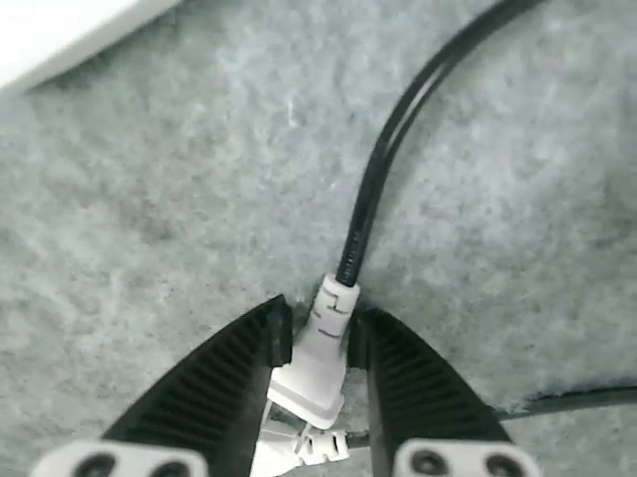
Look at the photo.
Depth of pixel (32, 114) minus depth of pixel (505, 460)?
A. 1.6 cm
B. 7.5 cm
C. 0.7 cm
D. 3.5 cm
D
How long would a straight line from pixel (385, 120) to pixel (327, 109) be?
1.4 cm
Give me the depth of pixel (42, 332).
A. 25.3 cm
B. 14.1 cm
B
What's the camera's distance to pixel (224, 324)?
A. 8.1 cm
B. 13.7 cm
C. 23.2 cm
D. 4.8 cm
B
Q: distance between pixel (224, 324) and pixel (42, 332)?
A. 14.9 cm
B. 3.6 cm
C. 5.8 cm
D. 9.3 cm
C
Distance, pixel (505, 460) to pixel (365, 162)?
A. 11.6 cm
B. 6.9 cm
B
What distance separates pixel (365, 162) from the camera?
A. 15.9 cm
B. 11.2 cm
B
